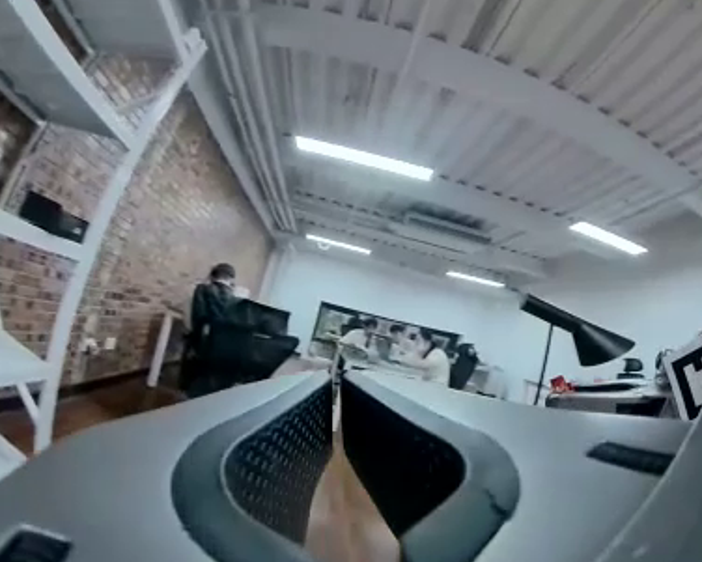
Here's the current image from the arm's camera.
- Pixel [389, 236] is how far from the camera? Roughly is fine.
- It's 524 cm away.
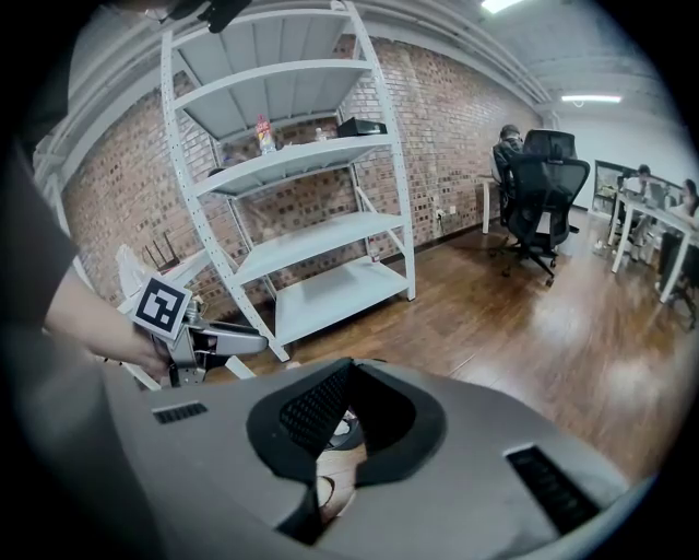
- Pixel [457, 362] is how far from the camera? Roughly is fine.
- It's 69 cm away.
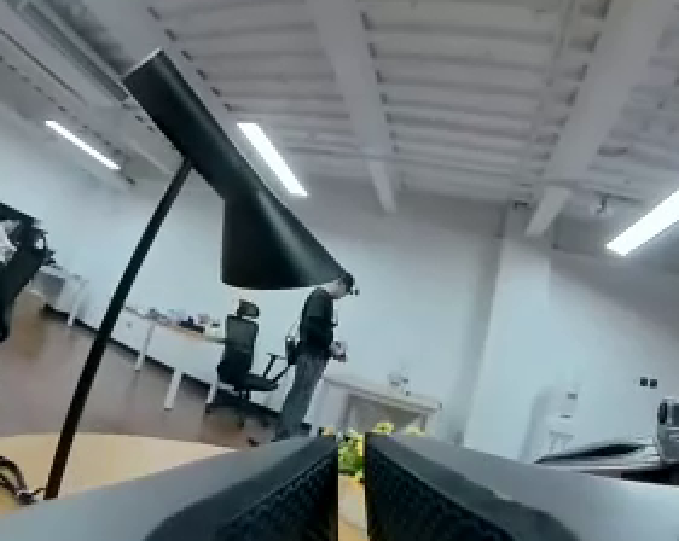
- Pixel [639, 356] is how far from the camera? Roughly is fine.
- It's 348 cm away.
